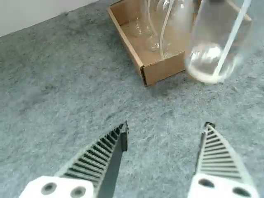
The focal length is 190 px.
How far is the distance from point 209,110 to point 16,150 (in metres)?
0.253

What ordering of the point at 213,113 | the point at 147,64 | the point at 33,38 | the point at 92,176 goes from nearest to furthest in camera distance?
the point at 92,176 → the point at 213,113 → the point at 147,64 → the point at 33,38

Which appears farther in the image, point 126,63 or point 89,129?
point 126,63

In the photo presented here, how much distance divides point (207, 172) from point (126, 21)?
309 millimetres

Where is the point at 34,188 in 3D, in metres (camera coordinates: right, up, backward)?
(-0.037, -0.035, -0.072)

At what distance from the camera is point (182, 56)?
231mm

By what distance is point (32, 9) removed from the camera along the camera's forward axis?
38.4 centimetres

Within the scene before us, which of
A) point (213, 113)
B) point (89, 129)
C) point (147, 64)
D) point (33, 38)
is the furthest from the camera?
point (33, 38)

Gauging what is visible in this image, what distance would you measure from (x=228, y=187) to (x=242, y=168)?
0.051ft

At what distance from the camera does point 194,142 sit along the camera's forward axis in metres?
0.208

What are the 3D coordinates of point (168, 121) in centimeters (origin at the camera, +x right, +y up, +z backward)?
(4.5, -2.7, -22.7)

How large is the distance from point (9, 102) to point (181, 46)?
0.934ft

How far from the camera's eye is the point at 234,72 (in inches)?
9.56

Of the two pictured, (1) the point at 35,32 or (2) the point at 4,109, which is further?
(1) the point at 35,32

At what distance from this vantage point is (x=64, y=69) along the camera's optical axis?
0.311 meters

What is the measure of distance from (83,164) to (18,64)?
0.327 m

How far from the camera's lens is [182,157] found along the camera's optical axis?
20.2 cm

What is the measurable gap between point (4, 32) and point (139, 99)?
1.160 ft

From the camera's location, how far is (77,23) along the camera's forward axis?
1.218ft

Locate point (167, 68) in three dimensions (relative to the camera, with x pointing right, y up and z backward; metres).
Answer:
(0.046, 0.040, -0.241)

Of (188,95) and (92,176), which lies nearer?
(92,176)

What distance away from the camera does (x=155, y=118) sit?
23.2 centimetres

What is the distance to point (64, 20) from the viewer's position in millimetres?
387
